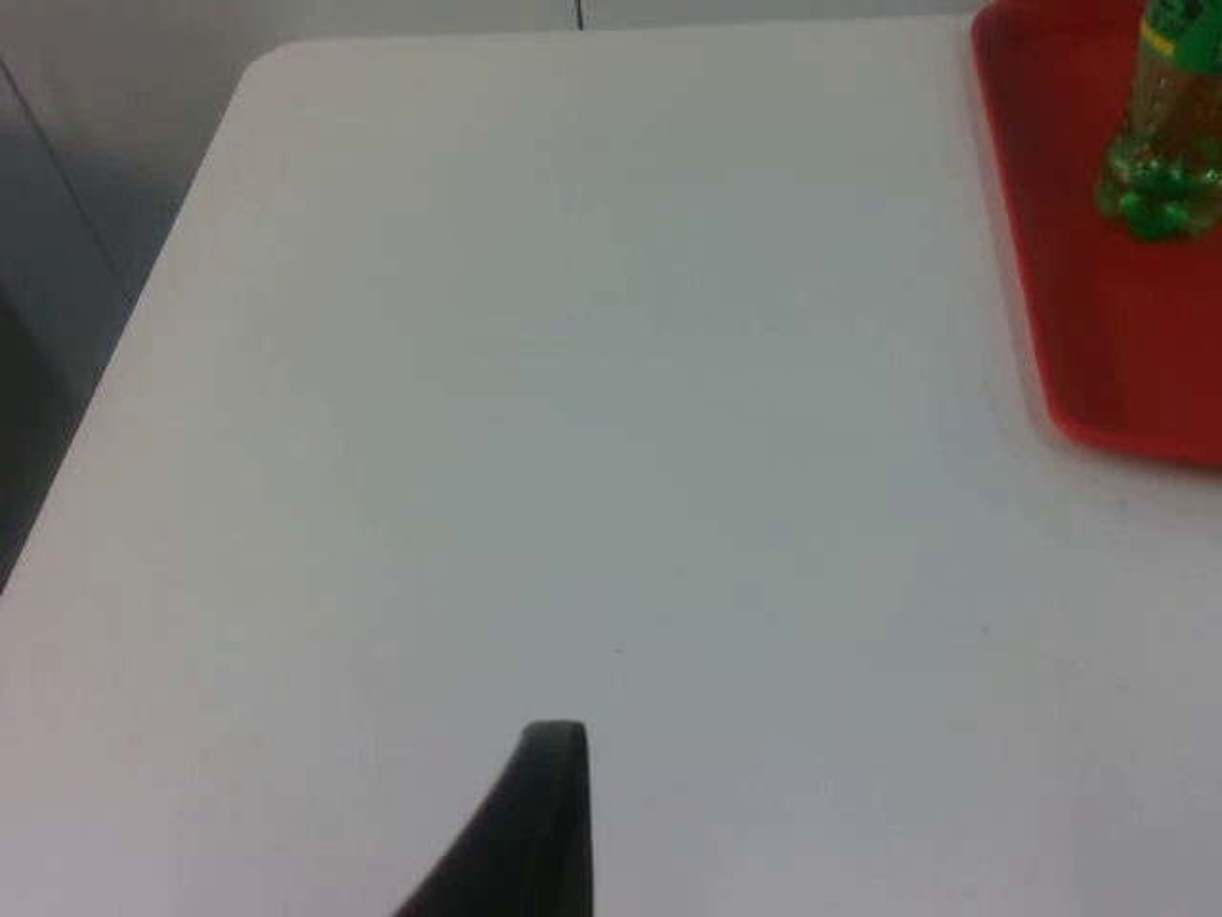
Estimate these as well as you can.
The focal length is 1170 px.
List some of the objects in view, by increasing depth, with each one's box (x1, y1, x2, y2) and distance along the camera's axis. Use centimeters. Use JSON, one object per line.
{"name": "red tray", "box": [972, 0, 1222, 466], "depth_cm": 53.8}
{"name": "green plastic bottle", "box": [1096, 0, 1222, 241], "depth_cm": 55.4}

